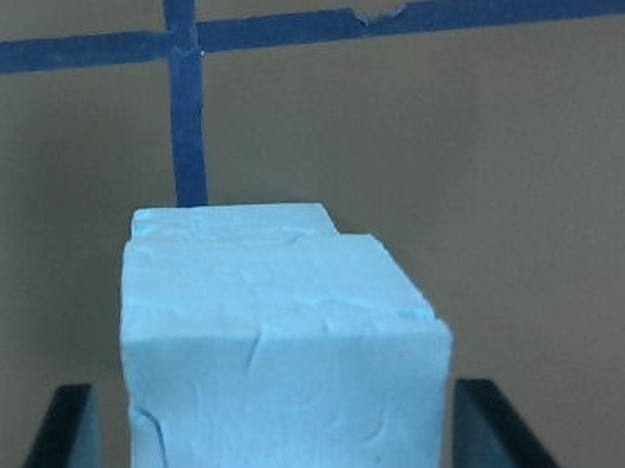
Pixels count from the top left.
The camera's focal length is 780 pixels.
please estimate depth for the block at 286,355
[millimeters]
around 143 millimetres
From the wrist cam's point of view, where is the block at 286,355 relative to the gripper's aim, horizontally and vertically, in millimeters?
1 millimetre right / 19 millimetres up
